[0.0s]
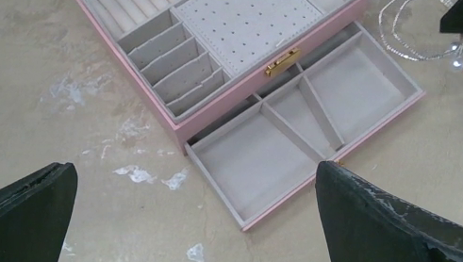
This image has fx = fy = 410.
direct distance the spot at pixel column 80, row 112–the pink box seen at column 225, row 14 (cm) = 18.1
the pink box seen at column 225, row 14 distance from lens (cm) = 36.9
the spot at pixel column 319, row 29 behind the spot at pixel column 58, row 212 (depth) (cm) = 23.2
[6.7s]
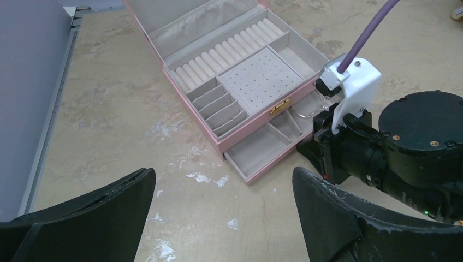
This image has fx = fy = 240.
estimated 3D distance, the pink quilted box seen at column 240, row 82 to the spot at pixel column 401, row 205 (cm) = 31.8
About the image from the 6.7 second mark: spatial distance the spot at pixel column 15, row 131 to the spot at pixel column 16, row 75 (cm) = 11.2
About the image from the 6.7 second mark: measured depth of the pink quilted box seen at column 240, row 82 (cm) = 38.0
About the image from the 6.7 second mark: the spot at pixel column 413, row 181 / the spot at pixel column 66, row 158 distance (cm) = 51.2
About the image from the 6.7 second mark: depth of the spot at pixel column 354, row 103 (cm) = 25.2
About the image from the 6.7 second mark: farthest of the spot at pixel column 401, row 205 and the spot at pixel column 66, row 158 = spot at pixel column 66, row 158
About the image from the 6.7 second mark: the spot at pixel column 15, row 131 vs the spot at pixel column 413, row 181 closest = spot at pixel column 413, row 181
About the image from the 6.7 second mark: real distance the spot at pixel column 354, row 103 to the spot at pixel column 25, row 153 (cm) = 56.6
